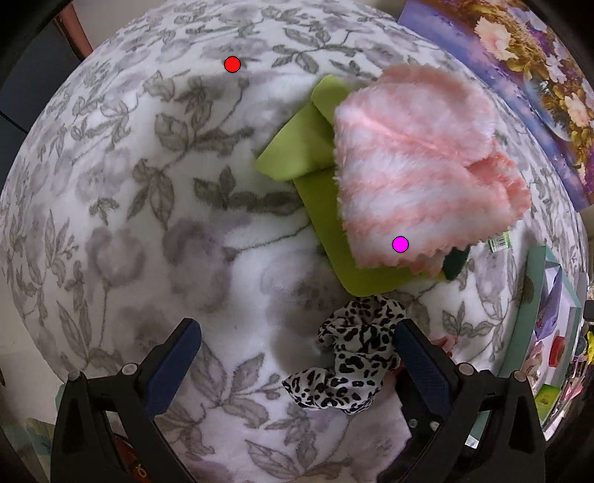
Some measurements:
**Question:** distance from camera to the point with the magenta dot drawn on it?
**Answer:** 3.6 inches

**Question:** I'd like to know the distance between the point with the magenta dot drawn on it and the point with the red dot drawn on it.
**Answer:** 8.6 inches

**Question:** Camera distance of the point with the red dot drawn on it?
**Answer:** 6.2 inches

